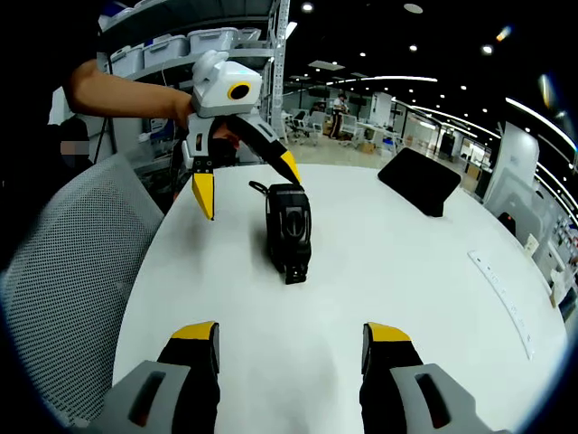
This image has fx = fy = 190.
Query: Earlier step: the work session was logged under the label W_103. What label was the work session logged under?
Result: The work session was logged under the label W_103.
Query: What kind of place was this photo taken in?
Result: It looks like a large indoor office or lab with a dark ceiling and bright strip lights.
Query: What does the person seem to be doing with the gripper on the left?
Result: They seem to be using the gripper to reach for or handle the small black object on the table.
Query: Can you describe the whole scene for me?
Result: A white table holds a dark object with a strap, a black object farther back and a white strip near the right edge. A person's arm reaches in from the left beside a white, black and yellow gripper, while two more yellow-tipped fingers show at the bottom. Behind the table are shelves with bins, chairs and a wide room with ceiling lights.
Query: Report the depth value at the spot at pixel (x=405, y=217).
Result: Its depth is about 13.7 inches.
